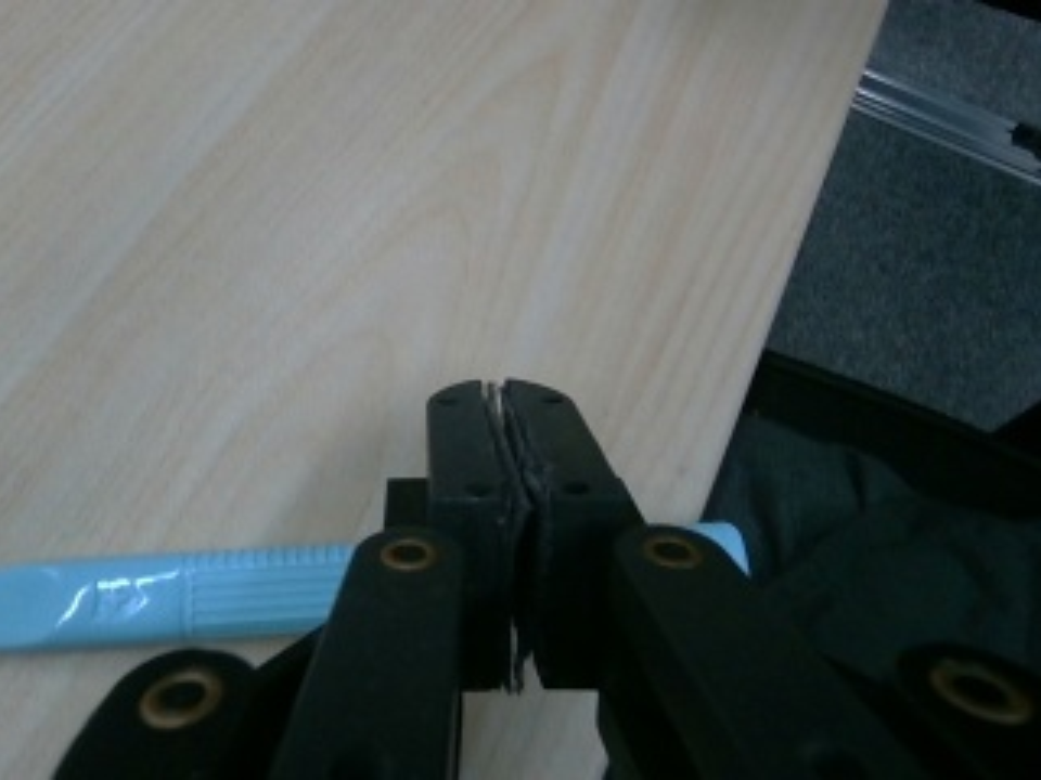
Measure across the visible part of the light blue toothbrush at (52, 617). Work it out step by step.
Real size ≈ 1.2 cm
Edge pixels: (49, 564), (55, 648)
Apparent size = √((55 − 49)² + (648 − 564)²) = 84 px
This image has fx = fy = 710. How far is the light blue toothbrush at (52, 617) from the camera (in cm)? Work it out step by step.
Depth = focal length × real size ÷ apparent size = 710 × 1.2 ÷ 84 = 10.1 cm
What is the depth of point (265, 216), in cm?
13.0
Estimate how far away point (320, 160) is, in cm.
13.5
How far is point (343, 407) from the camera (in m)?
0.118
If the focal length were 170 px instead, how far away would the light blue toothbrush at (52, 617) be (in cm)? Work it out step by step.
Depth = focal length × real size ÷ apparent size = 170 × 1.2 ÷ 84 = 2.4 cm
